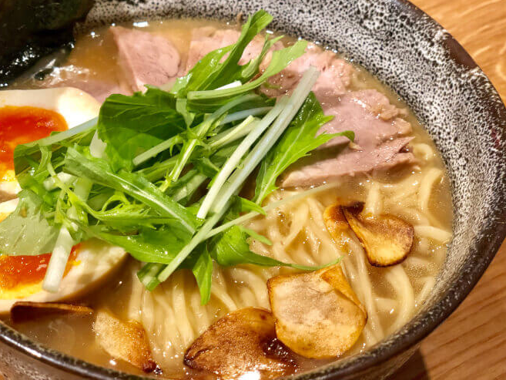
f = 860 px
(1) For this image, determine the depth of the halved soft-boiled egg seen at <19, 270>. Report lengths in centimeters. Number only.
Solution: 24.4
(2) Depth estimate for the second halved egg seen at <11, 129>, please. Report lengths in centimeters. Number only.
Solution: 28.2
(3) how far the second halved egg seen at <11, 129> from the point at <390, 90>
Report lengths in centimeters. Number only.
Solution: 13.3
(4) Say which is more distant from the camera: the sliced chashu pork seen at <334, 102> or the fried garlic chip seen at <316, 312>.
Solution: sliced chashu pork
